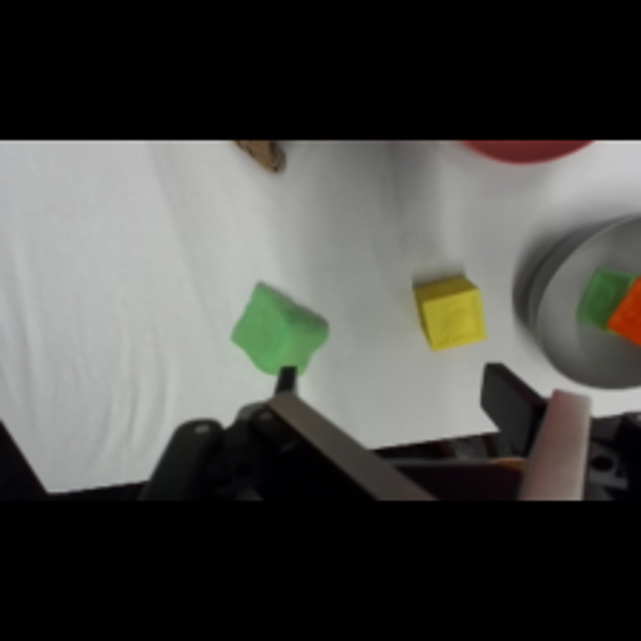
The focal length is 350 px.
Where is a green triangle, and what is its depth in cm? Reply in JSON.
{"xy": [279, 330], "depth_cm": 36.4}
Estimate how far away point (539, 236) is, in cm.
36.1
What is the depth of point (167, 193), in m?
0.37
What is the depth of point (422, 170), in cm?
34.4
